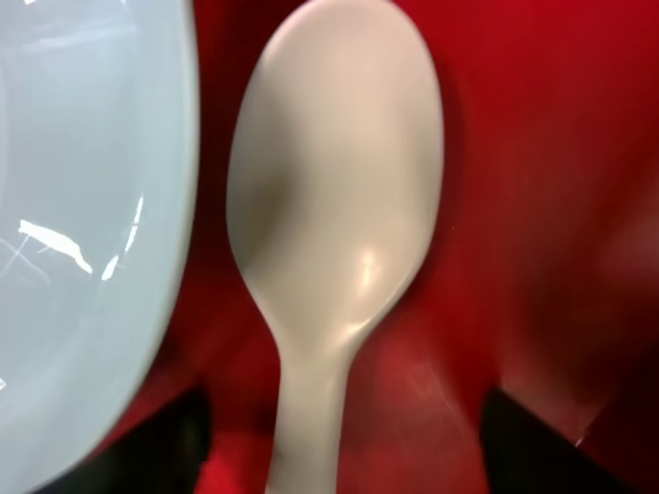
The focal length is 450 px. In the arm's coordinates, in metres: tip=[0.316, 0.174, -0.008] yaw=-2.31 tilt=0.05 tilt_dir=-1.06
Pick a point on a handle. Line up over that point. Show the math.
Handle: pixel (302, 474)
Spot straight below the gripper: (342, 409)
Gap right in the image ~ -0.008 m
Gap up in the image ~ -0.007 m
Image right, in the arm's axes = (cos(yaw), sin(yaw)) = (cos(-2.31), sin(-2.31)) = (-0.674, -0.739)
Image up, in the arm's axes = (-sin(yaw), cos(yaw)) = (0.739, -0.674)
Move = gap right * image right + gap up * image up = -0.008 * (-0.674, -0.739) + (-0.007) * (0.739, -0.674) = (0.000, 0.011) m
Goal = tip + move = (0.316, 0.174) + (0.000, 0.011) = (0.316, 0.185) m
Length of the move = sqrt(0.000**2 + 0.011**2) = 0.011 m
Lined up to begin with (within 0.02 m)? 0.011 < 0.02, so yes
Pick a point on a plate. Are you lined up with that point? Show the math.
Plate: pixel (52, 81)
Spot straight below the gripper: (342, 409)
Gap right in the image ~ -0.046 m
Gap up in the image ~ 0.065 m
Image right, in the arm's axes = (cos(yaw), sin(yaw)) = (cos(-2.31), sin(-2.31)) = (-0.674, -0.739)
Image up, in the arm's axes = (-sin(yaw), cos(yaw)) = (0.739, -0.674)
Move = gap right * image right + gap up * image up = -0.046 * (-0.674, -0.739) + 0.065 * (0.739, -0.674) = (0.079, -0.010) m
Goal = tip + move = (0.316, 0.174) + (0.079, -0.010) = (0.395, 0.164) m
Length of the move = sqrt(0.079**2 + (-0.010)**2) = 0.080 m
Lined up (within 0.02 m)? 0.080 >= 0.02, so no
